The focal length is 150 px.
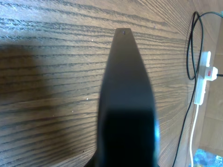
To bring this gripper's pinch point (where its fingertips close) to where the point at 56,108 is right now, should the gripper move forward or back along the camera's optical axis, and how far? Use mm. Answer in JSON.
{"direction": "forward", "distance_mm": 38}

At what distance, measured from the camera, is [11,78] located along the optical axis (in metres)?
0.10

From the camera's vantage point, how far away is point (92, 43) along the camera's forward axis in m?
0.15

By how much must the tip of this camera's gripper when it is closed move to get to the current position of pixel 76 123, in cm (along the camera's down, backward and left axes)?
(0.6, -5.7, 4.2)

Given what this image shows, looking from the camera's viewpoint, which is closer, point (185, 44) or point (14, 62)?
point (14, 62)

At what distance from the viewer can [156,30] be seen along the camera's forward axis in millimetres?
244

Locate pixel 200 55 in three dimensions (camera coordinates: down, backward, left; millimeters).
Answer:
(-102, -525, -329)

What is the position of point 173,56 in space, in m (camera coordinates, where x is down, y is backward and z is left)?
(-0.059, -0.324, -0.139)

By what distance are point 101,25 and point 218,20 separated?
0.86 m

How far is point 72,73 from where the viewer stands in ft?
0.46

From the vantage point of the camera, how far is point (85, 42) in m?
0.14

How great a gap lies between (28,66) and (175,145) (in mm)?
474

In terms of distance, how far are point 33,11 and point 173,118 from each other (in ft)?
1.27

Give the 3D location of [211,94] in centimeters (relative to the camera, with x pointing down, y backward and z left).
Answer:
(6.9, -85.3, -60.0)

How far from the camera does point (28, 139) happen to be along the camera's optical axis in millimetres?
120

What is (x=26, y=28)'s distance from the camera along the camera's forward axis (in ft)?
0.35

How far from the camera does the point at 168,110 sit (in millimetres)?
352

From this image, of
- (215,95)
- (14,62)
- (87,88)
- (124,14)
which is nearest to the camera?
(14,62)

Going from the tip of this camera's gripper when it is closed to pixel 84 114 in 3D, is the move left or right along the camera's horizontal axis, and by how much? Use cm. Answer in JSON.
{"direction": "left", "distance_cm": 3.5}

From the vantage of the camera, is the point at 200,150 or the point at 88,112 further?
the point at 200,150

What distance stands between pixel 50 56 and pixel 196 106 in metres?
0.62

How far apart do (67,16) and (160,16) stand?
0.18 m

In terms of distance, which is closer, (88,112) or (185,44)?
(88,112)

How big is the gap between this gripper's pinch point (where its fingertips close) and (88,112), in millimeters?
73

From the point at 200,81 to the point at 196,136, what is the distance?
1.205ft

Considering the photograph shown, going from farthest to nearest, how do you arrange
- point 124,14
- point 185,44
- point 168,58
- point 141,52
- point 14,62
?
point 185,44
point 168,58
point 141,52
point 124,14
point 14,62

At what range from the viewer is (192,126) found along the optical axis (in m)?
0.60
